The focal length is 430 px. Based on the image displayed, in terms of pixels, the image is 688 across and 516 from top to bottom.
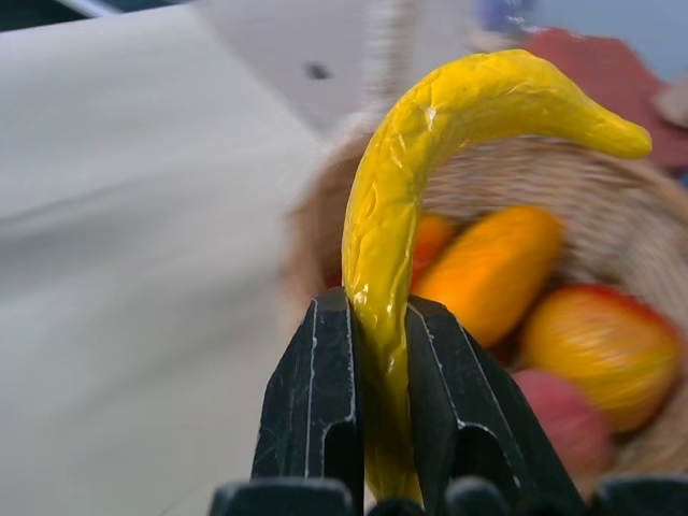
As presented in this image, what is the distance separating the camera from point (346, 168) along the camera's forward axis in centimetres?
20.8

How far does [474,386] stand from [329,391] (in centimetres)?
2.2

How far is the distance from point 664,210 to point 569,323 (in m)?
0.079

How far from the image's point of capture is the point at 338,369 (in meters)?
0.065

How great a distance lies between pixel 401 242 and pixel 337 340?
0.027 metres

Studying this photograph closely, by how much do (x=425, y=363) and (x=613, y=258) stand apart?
221mm

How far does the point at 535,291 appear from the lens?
228 mm

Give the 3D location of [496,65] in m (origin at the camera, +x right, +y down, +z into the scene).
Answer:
(0.039, -0.048, 0.105)

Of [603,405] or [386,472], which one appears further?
[603,405]

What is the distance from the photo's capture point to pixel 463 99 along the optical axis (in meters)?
0.100

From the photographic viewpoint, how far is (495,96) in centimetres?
10.4

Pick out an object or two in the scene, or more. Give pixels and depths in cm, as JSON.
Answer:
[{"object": "banana", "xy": [415, 192], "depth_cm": 9.2}]

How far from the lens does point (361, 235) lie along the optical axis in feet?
0.292

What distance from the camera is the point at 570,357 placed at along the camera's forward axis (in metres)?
0.189

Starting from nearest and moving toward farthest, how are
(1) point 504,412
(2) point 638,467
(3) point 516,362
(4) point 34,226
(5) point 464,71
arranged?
1. (1) point 504,412
2. (5) point 464,71
3. (2) point 638,467
4. (3) point 516,362
5. (4) point 34,226

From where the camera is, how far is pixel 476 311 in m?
0.212

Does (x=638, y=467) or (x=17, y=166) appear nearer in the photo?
(x=638, y=467)

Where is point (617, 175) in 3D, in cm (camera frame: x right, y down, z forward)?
(14.9, -4.4, 22.5)
